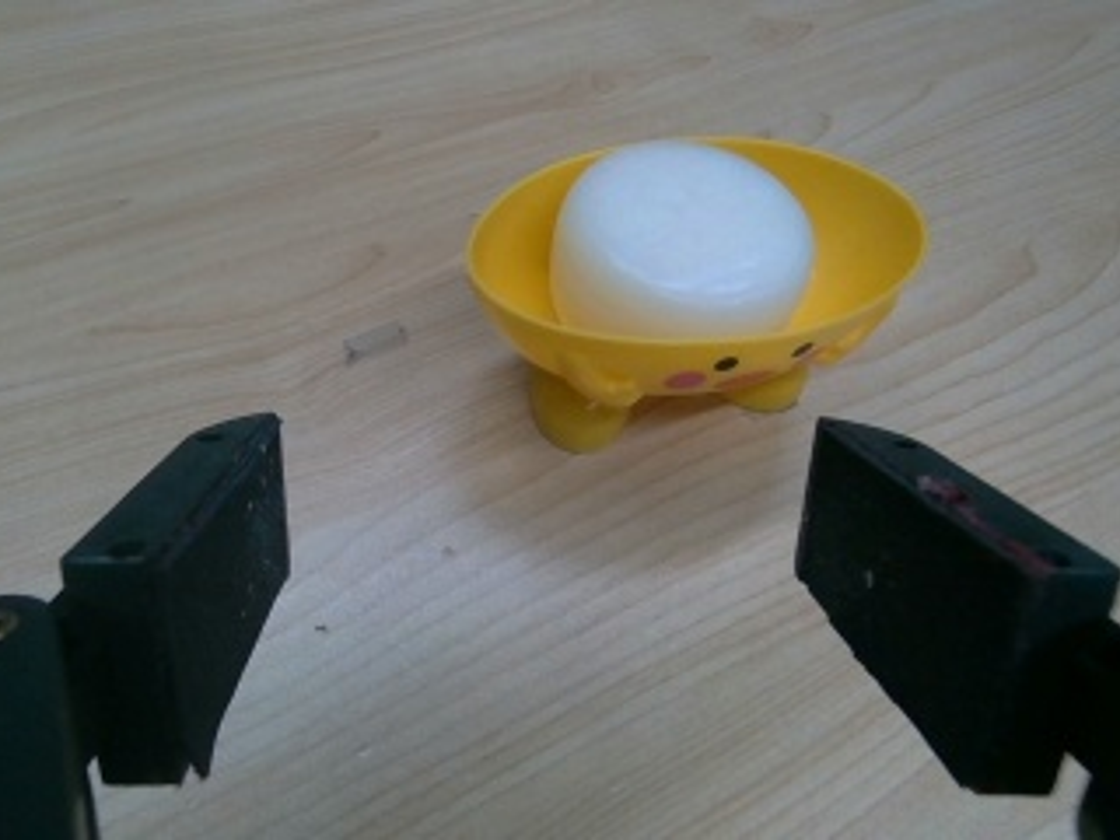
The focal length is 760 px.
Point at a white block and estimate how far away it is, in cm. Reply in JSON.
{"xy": [680, 239], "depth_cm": 18.4}
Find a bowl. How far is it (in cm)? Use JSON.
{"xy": [859, 246], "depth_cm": 21.4}
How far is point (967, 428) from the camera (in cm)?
23.7
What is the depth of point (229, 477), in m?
0.082
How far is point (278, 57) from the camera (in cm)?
32.9
